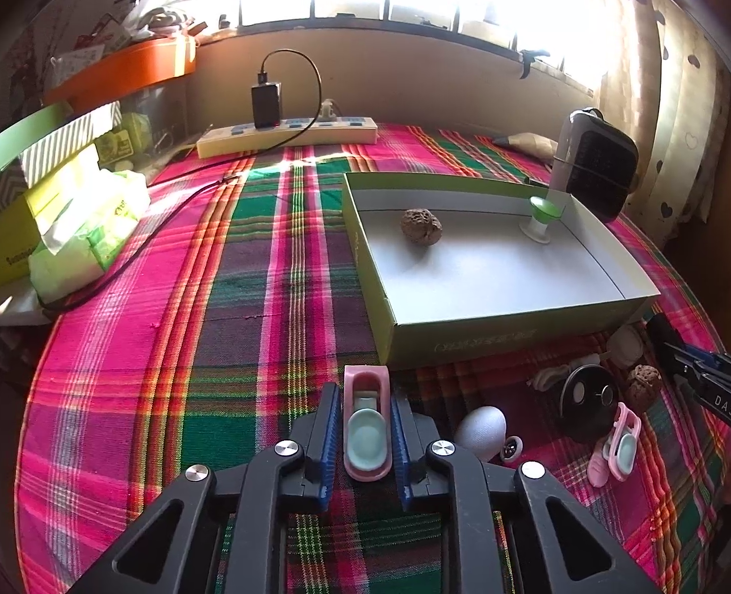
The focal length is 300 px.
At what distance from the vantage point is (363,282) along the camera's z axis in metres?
0.163

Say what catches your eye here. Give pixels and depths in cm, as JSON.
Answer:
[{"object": "black charger", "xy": [266, 105], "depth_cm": 32.7}, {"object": "walnut", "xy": [420, 225], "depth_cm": 18.8}, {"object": "open green-and-white box", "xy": [506, 320], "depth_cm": 12.0}, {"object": "green-topped white spool", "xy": [540, 215], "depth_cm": 21.6}]

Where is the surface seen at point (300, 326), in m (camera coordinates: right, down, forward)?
(-0.034, 0.015, 0.153)

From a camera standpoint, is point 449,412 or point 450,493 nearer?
point 450,493

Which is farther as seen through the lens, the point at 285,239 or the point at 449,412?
the point at 285,239

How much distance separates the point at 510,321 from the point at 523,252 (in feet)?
0.409

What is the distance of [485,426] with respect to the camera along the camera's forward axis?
98mm

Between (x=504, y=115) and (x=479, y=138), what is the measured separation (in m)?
0.132

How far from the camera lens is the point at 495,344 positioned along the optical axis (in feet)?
0.444

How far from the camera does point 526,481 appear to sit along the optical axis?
0.189 ft

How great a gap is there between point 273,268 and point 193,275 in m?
0.058

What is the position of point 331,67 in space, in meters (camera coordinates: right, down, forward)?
(-0.061, -0.437, 0.436)

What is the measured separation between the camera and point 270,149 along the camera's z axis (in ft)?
1.111

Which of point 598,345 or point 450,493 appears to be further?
point 598,345

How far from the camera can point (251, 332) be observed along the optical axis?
0.148m

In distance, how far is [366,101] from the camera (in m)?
0.491

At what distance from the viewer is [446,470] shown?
0.068 m

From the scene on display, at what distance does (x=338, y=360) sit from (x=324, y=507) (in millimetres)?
80
